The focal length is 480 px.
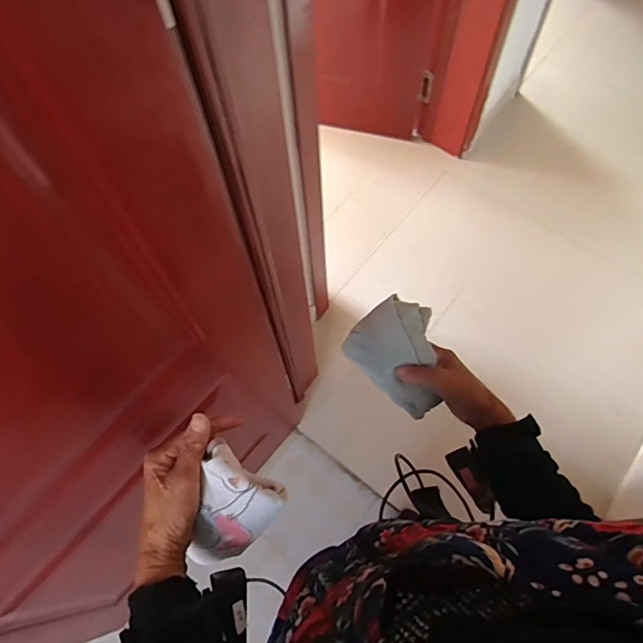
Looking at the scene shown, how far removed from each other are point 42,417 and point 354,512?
2.969ft

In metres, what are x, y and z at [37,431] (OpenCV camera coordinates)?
(-0.354, 0.137, 0.604)

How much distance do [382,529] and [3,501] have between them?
0.467m

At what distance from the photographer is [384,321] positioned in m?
0.593

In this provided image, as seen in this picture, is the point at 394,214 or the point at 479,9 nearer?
the point at 479,9

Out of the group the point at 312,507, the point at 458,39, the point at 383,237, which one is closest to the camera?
the point at 312,507

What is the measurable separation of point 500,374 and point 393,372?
1.019 m

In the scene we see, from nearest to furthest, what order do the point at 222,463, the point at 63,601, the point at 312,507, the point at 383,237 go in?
the point at 222,463, the point at 63,601, the point at 312,507, the point at 383,237

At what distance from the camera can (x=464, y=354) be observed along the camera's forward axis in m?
1.536

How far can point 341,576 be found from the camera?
0.351 m

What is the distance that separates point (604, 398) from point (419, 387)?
3.642 ft

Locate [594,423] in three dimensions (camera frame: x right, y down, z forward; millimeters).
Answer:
(804, 301, 1421)

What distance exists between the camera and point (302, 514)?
4.180 feet

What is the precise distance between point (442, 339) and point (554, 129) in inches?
36.52

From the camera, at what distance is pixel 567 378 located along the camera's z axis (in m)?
1.439

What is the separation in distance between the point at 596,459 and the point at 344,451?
2.435ft

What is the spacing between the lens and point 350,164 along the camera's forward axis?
178.8 centimetres

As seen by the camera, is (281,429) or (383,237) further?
(383,237)

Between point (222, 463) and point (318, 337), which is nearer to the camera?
point (222, 463)

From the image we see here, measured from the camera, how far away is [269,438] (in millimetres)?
1393

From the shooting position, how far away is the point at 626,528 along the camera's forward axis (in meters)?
0.265

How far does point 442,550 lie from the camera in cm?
27.8

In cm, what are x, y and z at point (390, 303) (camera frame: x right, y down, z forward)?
(8.5, -2.3, 59.9)
